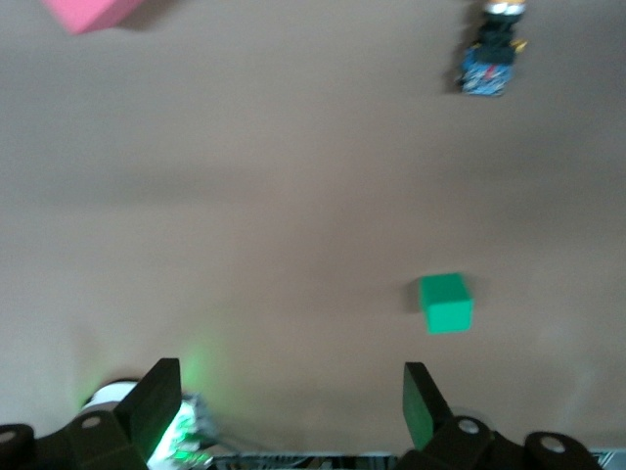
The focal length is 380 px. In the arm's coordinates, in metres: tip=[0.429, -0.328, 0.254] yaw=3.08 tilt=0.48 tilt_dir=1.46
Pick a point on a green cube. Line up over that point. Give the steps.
Green cube: at (446, 301)
Going straight down, the gripper lands at: (310, 160)
Error right in the image ≈ 0.153 m
Error up in the image ≈ -0.154 m
Image right, in the arm's axes = (cos(yaw), sin(yaw)) = (cos(3.08), sin(3.08)) = (-0.998, 0.062)
Image up, in the arm's axes = (-sin(yaw), cos(yaw)) = (-0.062, -0.998)
Move = error right · image right + error up · image up = 0.153 · (-0.998, 0.062) + (-0.154) · (-0.062, -0.998) = (-0.143, 0.163) m
Goal = tip + move = (0.429, -0.328) + (-0.143, 0.163) = (0.286, -0.165) m
Length of the move = √((-0.143)² + 0.163²) = 0.217 m
Lined up to begin with (within 0.02 m)? 0.217 ≥ 0.02, so no
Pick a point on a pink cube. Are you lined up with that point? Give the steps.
Pink cube: at (79, 17)
Going straight down, the gripper lands at: (310, 160)
Error right in the image ≈ -0.158 m
Error up in the image ≈ 0.132 m
Image right, in the arm's axes = (cos(yaw), sin(yaw)) = (cos(3.08), sin(3.08)) = (-0.998, 0.062)
Image up, in the arm's axes = (-sin(yaw), cos(yaw)) = (-0.062, -0.998)
Move = error right · image right + error up · image up = -0.158 · (-0.998, 0.062) + 0.132 · (-0.062, -0.998) = (0.149, -0.142) m
Goal = tip + move = (0.429, -0.328) + (0.149, -0.142) = (0.578, -0.470) m
Length of the move = √(0.149² + (-0.142)²) = 0.206 m
Lined up (within 0.02 m)? 0.206 ≥ 0.02, so no
